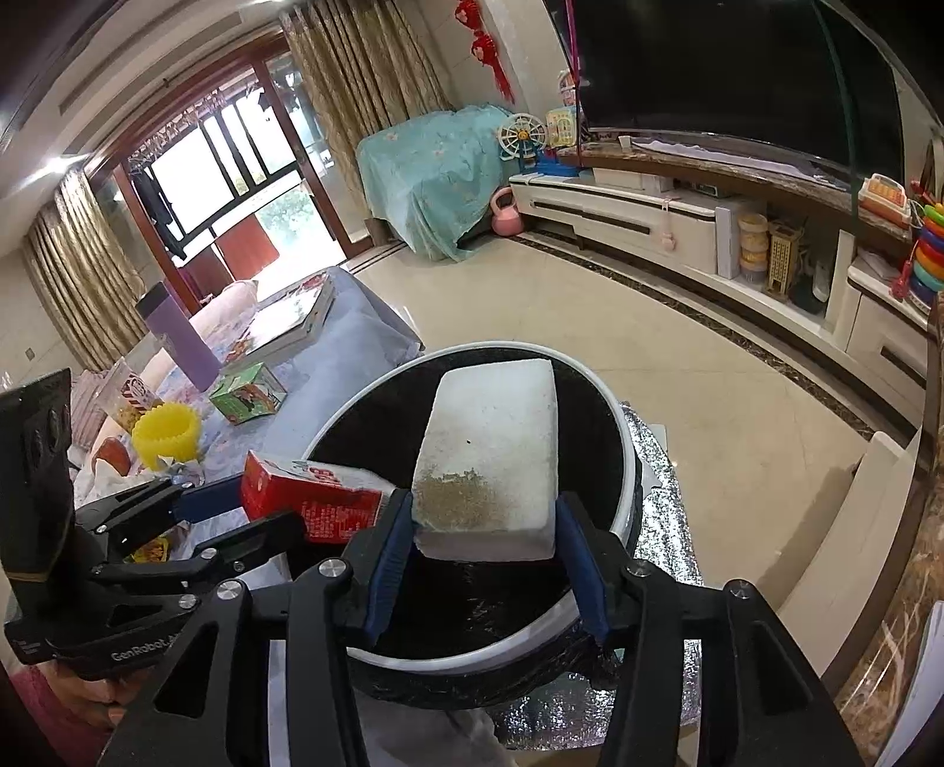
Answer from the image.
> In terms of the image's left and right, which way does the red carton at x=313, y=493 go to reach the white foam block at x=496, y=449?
right
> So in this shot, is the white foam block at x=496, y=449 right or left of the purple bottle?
right
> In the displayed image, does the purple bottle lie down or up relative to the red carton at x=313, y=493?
up
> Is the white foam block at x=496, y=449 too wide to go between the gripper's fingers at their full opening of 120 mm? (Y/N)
N.
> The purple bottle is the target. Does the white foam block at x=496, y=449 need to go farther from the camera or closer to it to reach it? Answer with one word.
farther
